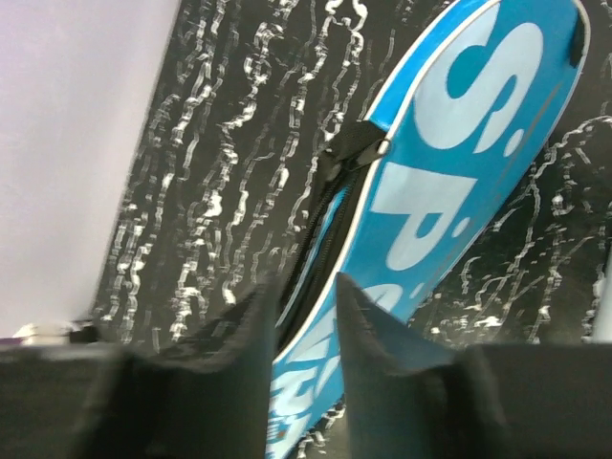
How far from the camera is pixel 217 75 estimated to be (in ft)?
1.96

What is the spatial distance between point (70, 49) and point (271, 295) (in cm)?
67.3

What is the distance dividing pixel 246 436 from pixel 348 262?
0.14 m

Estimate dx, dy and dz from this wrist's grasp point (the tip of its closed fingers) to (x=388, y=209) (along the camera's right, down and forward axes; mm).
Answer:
(46, -33, 59)

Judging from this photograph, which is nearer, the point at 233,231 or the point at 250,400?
the point at 250,400

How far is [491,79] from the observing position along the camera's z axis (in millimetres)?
203

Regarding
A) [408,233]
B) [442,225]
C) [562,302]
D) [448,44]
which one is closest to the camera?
[448,44]

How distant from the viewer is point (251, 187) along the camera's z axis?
53.9 centimetres

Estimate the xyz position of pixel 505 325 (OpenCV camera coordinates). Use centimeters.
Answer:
(19.0, 8.9, 36.0)

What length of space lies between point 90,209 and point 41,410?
768mm

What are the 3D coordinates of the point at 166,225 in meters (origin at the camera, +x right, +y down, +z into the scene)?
(-0.240, -0.014, 0.628)

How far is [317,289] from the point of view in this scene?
0.22 metres

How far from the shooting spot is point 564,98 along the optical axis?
0.28 meters

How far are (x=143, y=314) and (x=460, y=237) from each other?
1.772 feet

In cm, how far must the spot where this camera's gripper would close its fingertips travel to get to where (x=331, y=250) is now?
6.4

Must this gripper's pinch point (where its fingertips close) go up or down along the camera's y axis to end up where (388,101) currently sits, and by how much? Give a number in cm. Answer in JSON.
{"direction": "up", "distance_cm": 8.4}

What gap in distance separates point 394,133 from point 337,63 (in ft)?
1.15

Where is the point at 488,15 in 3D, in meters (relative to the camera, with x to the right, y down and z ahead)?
(0.085, -0.103, 0.175)

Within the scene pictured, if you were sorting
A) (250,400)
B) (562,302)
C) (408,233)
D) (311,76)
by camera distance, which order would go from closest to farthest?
(250,400) < (408,233) < (562,302) < (311,76)

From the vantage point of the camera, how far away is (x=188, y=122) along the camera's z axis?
24.52 inches

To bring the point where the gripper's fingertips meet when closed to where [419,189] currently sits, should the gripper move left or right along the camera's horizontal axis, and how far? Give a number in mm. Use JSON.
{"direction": "right", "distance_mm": 65}

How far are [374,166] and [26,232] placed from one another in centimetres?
67.1

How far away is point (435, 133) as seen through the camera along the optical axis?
19.7 centimetres

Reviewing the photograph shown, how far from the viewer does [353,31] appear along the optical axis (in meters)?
0.48

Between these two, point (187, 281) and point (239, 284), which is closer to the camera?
point (239, 284)

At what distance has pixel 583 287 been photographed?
332mm
